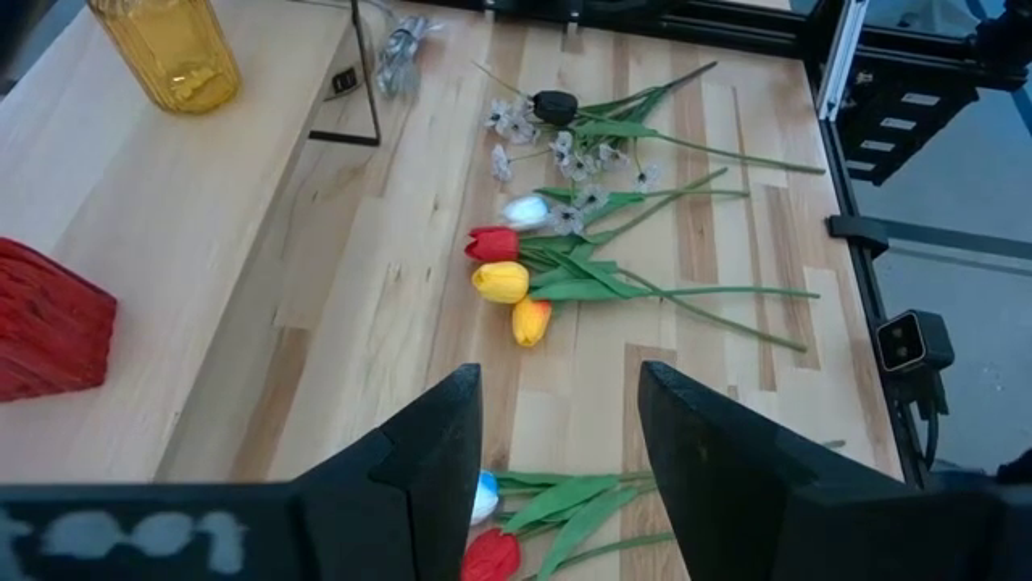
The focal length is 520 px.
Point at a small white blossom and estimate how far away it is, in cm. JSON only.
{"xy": [500, 158], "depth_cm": 54.5}
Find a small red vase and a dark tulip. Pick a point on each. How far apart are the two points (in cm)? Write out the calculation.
Small red vase: at (55, 309), depth: about 23.7 cm
Dark tulip: at (553, 102), depth: about 53.8 cm
Gap in the image plane: about 32.3 cm
Depth gap = 53.8 - 23.7 = 30.1 cm
Straight-line distance = sqrt(gap in the image plane^2 + depth gap^2) = sqrt(32.3^2 + 30.1^2) = 44.2 cm
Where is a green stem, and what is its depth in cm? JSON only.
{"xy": [703, 313], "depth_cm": 48.1}
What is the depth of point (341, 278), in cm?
46.7
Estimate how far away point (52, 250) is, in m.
0.29
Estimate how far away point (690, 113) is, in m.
0.61
